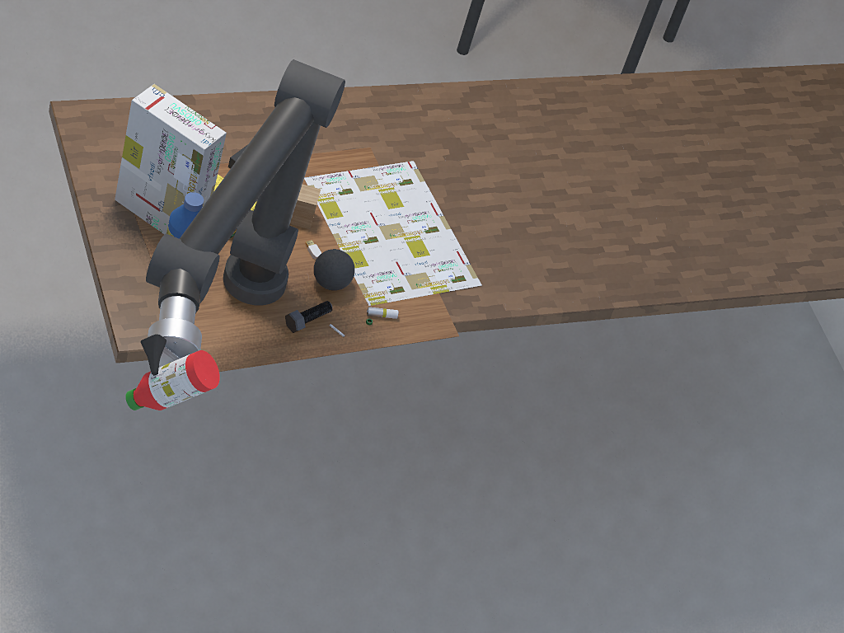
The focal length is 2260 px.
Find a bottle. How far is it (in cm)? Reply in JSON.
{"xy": [175, 382], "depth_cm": 321.2}
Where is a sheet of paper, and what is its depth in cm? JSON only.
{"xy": [392, 232], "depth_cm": 384.4}
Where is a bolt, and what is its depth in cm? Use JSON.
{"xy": [307, 316], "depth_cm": 364.8}
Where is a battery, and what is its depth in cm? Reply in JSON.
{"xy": [382, 312], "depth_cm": 370.2}
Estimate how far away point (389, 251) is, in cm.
381.3
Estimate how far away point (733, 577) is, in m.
4.40
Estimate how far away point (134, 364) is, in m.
4.42
